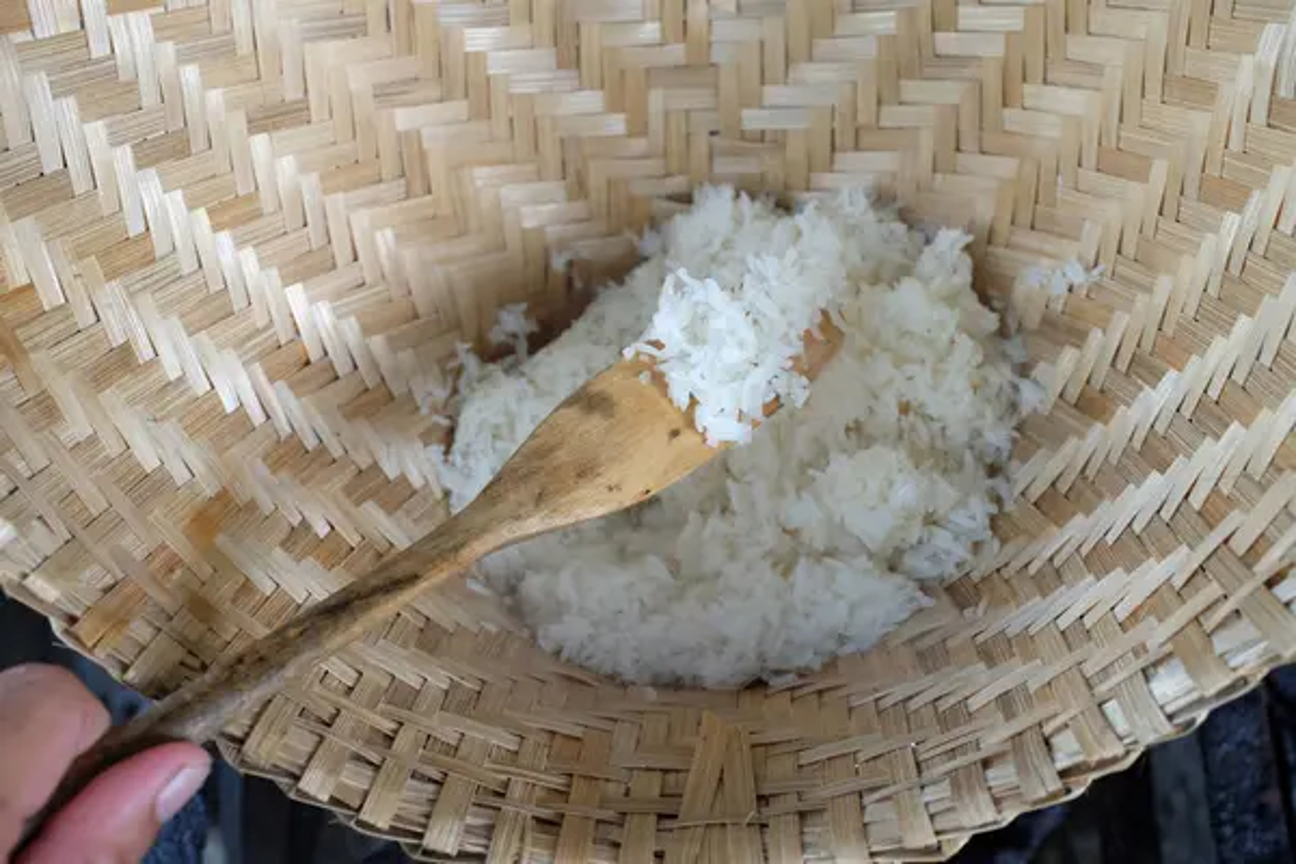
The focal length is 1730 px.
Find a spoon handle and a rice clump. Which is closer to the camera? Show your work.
Spoon handle: at (275, 657), depth ≈ 44.2 cm
Rice clump: at (793, 474), depth ≈ 55.2 cm
Compare the depths: 44.2 < 55.2
Closer to the camera: spoon handle
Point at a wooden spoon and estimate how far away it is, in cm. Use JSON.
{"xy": [508, 508], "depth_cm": 49.2}
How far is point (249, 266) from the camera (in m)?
0.529
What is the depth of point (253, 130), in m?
0.525
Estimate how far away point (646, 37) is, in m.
0.574
